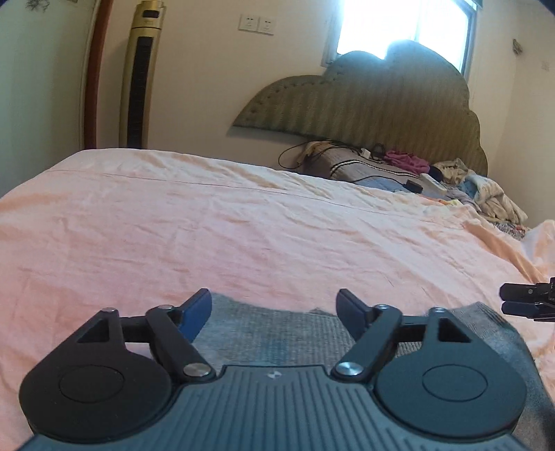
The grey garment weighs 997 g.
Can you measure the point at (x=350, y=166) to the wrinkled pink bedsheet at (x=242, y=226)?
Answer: roughly 71.0 cm
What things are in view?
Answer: Bed, sheet, headboard, grey garment, window, wall sockets, tall gold object, cables, pile of fabric, black gripper
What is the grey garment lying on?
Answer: The bed's pink sheet
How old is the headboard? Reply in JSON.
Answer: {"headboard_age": null, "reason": "can't tell from the photo"}
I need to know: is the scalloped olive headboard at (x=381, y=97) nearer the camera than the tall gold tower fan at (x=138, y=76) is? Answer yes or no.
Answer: No
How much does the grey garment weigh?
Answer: The grey garment weighs 997 g.
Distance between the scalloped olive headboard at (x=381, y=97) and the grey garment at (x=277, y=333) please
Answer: They're about 138.2 cm apart.
